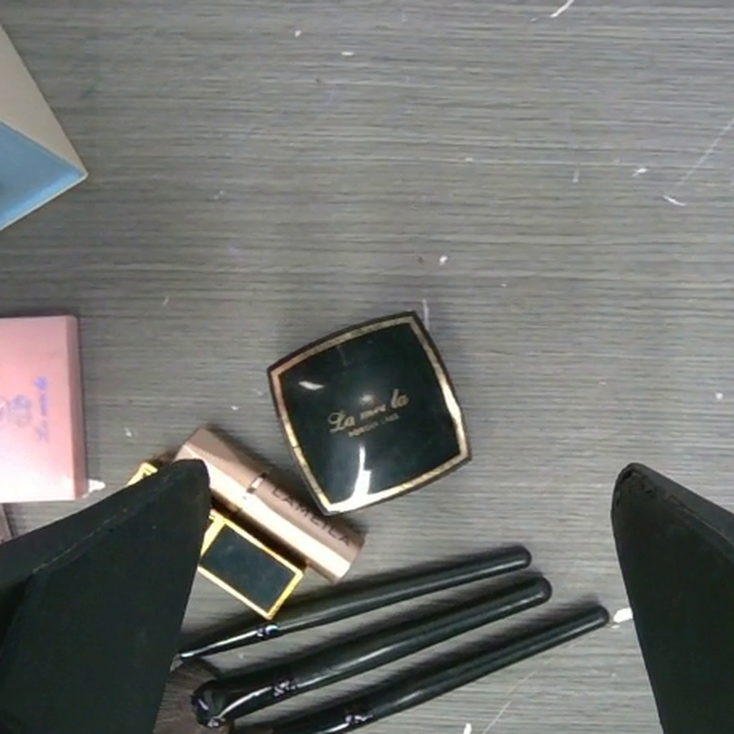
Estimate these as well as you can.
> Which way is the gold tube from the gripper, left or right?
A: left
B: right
A: left
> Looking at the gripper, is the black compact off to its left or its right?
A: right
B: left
B: left
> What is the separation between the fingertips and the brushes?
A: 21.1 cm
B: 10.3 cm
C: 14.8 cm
C: 14.8 cm
